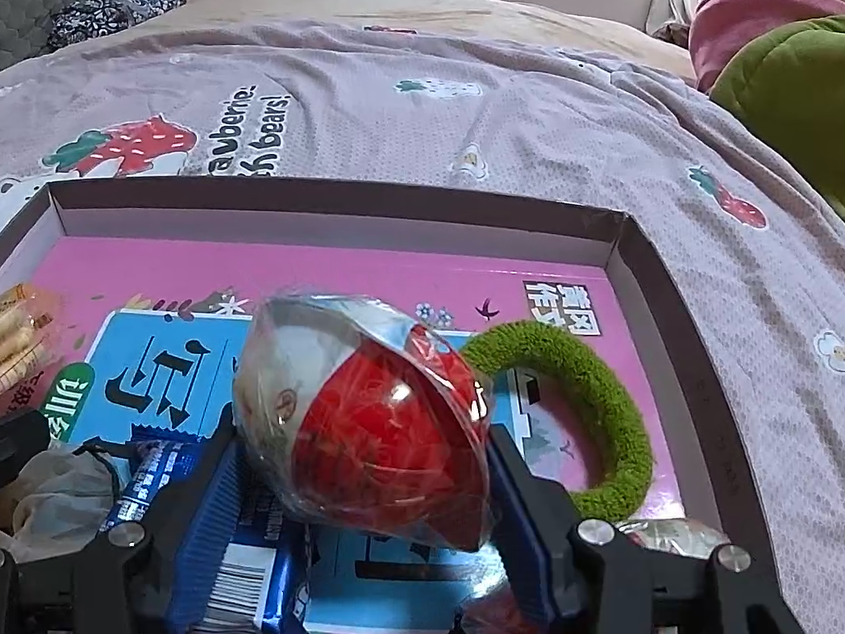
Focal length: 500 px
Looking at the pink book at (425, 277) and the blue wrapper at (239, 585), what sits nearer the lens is the blue wrapper.
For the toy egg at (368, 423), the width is 5.6 cm.
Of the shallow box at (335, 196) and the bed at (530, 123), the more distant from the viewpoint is the bed.
